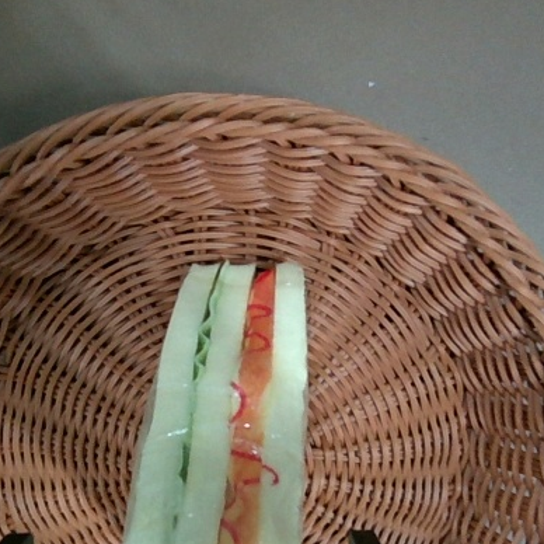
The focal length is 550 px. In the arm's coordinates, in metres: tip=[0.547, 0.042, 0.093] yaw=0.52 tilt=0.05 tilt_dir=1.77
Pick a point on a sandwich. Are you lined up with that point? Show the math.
Sandwich: at (230, 457)
Spot straight below the gripper: (228, 497)
Error right in the picture: about 0.001 m
Error up in the picture: about 0.011 m
Picture right, in the arm's axes = (cos(yaw), sin(yaw)) = (cos(0.52), sin(0.52)) = (0.868, 0.497)
Picture up, in the arm's axes = (-sin(yaw), cos(yaw)) = (-0.497, 0.868)
Move = error right * picture right + error up * picture up = 0.001 * (0.868, 0.497) + 0.011 * (-0.497, 0.868) = (-0.005, 0.010) m
Target = tip + move = (0.547, 0.042) + (-0.005, 0.010) = (0.542, 0.052) m
Length of the move = sqrt((-0.005)^2 + 0.010^2) = 0.011 m
Lined up (within 0.02 m)? 0.011 < 0.02, so yes
